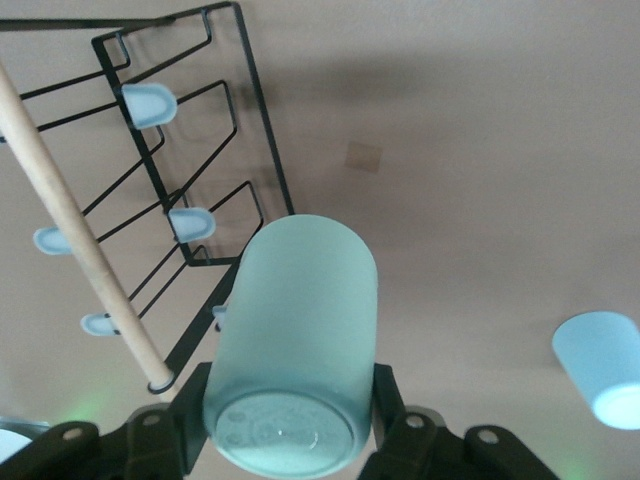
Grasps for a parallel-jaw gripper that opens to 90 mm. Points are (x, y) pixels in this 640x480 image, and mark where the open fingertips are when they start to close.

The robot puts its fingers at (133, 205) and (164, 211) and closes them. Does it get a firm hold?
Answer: No

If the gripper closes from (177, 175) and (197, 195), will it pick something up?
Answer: Yes

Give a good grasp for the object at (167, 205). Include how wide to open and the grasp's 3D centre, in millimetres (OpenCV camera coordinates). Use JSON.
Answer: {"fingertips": [[165, 184], [186, 208]], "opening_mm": 30, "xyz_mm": [-144, -44, 378]}

